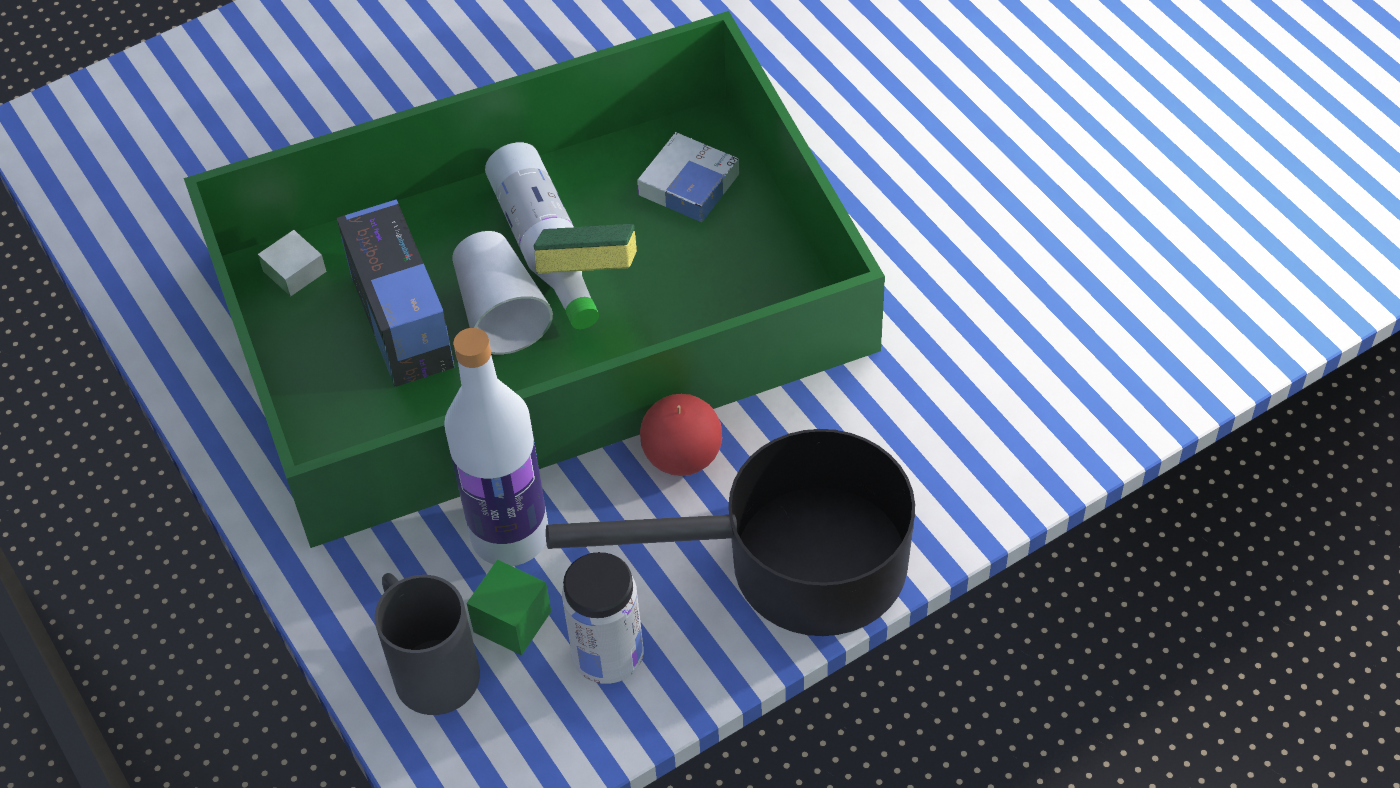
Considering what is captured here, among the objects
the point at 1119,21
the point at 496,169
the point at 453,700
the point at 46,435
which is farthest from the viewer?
the point at 46,435

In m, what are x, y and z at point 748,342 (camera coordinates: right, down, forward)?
(0.047, -0.050, 2.063)

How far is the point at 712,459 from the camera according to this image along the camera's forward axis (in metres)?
2.056

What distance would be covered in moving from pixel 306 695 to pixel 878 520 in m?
1.163

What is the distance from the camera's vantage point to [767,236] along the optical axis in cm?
225.3

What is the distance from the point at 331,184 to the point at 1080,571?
1270mm

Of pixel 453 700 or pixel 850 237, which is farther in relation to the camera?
pixel 850 237

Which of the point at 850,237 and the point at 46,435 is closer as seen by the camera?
the point at 850,237

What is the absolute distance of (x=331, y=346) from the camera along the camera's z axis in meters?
2.187

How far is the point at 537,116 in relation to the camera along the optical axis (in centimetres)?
228.5

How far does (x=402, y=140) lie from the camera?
7.335 feet

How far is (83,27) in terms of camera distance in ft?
12.143

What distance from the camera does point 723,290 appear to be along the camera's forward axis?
7.258 feet

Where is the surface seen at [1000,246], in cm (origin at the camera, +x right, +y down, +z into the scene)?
(31.5, -15.5, 223.8)

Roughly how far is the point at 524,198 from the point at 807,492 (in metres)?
0.443

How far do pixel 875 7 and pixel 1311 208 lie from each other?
1.794 ft

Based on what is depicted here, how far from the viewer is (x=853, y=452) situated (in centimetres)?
200.5
